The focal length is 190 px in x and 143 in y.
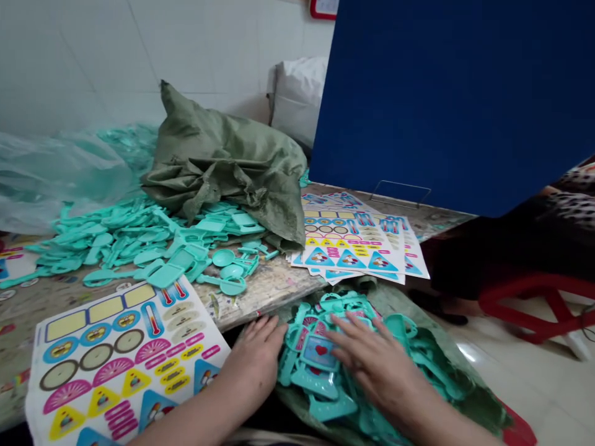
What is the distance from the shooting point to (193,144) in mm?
603

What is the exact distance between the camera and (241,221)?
449 millimetres

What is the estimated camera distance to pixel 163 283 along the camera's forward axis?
12.53 inches

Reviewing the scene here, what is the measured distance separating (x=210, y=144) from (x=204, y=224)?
1.372 feet

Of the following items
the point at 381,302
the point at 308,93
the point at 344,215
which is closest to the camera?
the point at 381,302

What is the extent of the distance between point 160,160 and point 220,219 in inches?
13.35

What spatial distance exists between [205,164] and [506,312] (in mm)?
1458

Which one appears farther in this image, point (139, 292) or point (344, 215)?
point (344, 215)

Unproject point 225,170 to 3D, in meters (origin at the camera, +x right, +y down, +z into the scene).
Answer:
(-0.203, -0.194, 0.534)

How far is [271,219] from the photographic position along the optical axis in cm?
47.5

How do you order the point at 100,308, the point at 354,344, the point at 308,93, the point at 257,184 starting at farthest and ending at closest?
the point at 308,93 > the point at 257,184 > the point at 100,308 > the point at 354,344

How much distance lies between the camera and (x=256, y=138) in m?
0.698

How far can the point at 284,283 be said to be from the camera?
1.205 ft

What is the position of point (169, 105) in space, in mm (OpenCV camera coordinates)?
(-440, -534, 639)

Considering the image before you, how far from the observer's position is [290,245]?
0.436 m

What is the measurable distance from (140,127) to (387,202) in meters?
0.968

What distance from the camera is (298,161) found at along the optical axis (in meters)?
0.774

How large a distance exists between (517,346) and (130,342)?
1.466 meters

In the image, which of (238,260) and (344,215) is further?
(344,215)

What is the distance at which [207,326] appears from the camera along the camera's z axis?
277 mm

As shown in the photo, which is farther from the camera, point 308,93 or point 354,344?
point 308,93

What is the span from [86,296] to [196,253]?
7.88 inches

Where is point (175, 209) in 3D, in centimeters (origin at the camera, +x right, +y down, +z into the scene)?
(-31.4, -4.7, 47.0)
